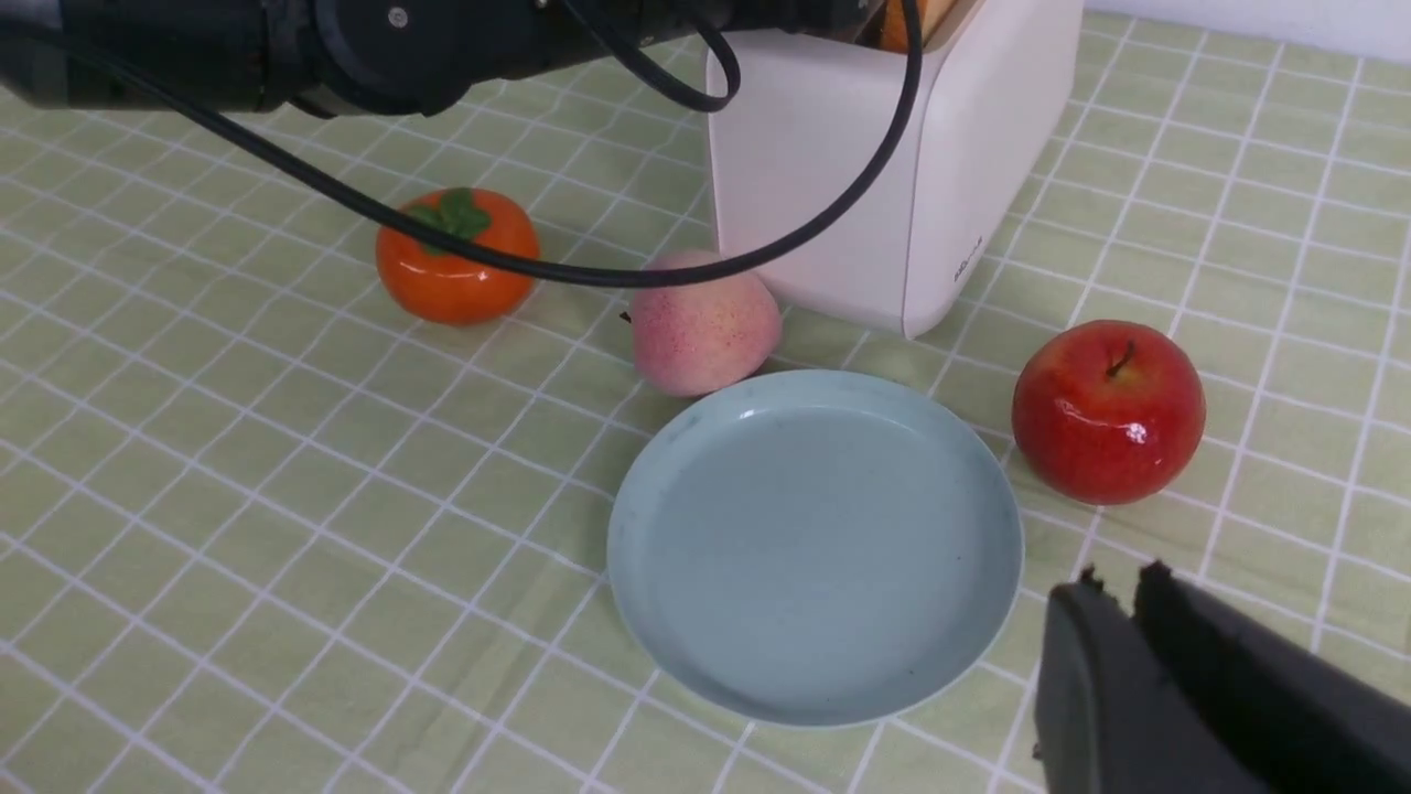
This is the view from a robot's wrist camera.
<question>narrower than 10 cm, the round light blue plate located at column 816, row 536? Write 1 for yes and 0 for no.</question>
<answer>0</answer>
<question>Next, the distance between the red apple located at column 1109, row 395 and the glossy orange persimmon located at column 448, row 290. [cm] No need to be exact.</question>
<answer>Approx. 34 cm.</answer>
